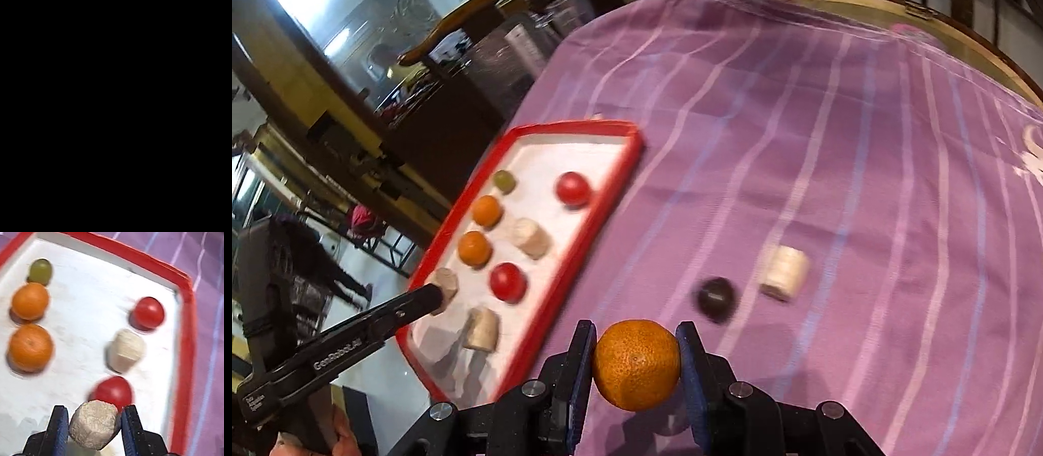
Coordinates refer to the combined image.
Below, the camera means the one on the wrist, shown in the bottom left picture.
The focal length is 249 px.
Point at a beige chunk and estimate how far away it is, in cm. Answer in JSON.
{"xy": [93, 425], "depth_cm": 11.6}
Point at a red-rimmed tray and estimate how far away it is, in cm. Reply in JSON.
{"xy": [185, 335], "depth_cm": 24.3}
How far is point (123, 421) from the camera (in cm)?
11.2
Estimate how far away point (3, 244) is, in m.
0.266
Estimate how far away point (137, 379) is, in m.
0.219
